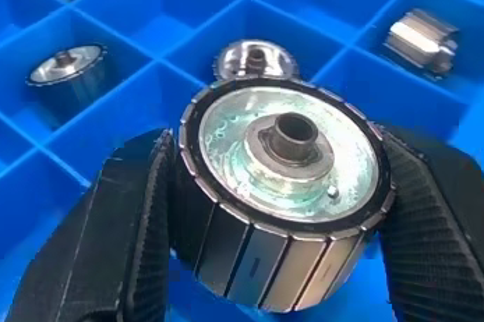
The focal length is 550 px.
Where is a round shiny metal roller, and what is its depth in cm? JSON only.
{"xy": [283, 193], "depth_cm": 8.2}
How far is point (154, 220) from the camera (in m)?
0.074
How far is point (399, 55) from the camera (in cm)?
23.5
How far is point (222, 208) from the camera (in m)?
0.079
